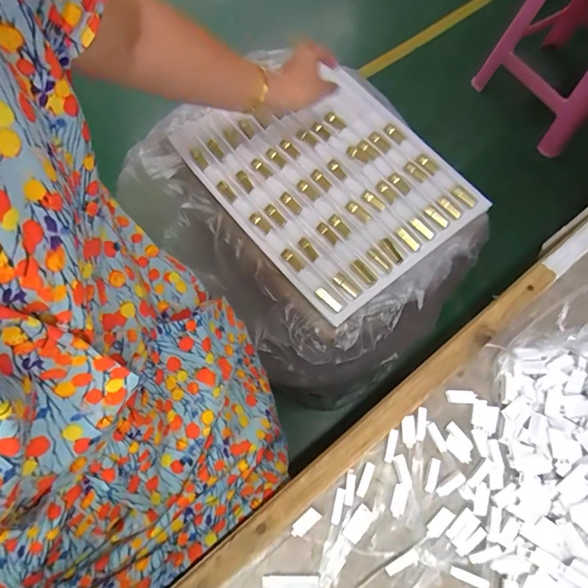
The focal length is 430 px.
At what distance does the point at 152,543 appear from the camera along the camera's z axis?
0.40 meters

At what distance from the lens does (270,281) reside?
629 mm

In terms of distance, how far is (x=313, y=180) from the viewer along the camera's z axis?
663 mm

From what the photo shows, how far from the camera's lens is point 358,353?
0.58 meters

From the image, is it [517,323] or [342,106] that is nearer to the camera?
[517,323]

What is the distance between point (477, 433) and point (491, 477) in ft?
0.11

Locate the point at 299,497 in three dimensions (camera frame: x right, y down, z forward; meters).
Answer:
(0.004, 0.152, 0.319)

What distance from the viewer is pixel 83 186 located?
0.28m

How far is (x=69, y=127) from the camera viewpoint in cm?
25.5

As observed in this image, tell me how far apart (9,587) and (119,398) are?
184mm

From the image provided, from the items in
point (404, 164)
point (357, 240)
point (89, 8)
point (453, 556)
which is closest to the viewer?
point (89, 8)

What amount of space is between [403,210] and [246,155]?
0.851 feet

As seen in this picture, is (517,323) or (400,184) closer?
(517,323)

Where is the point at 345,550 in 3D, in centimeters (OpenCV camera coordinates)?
(3.9, 19.3, 32.3)

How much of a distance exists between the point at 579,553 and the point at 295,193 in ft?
1.73

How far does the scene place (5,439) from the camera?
215 millimetres

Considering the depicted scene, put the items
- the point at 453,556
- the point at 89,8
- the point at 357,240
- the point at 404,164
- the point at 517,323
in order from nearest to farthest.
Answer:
the point at 89,8 → the point at 453,556 → the point at 517,323 → the point at 357,240 → the point at 404,164

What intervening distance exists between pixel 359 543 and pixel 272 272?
0.38 m

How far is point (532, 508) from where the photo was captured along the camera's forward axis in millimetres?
327

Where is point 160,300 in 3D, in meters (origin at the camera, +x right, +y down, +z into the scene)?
(-0.131, 0.006, 0.420)

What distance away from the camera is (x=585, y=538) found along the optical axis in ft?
1.01

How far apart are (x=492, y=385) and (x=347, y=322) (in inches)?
9.94

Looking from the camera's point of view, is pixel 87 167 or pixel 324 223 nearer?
pixel 87 167
